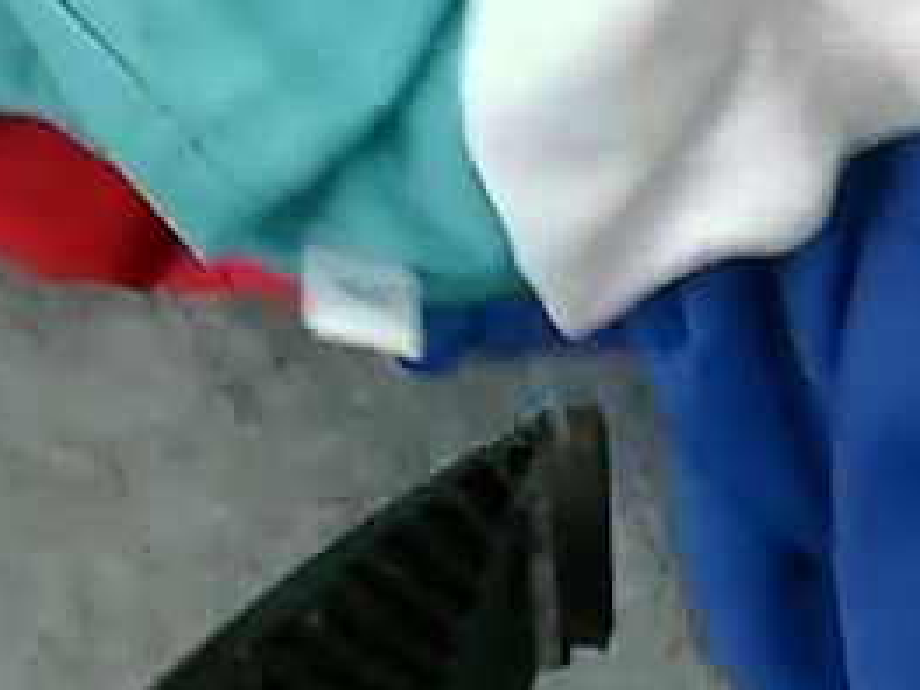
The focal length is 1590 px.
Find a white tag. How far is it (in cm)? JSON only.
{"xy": [362, 299], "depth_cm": 22.7}
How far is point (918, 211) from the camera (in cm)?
22.7
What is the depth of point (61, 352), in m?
0.270
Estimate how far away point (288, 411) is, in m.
0.266
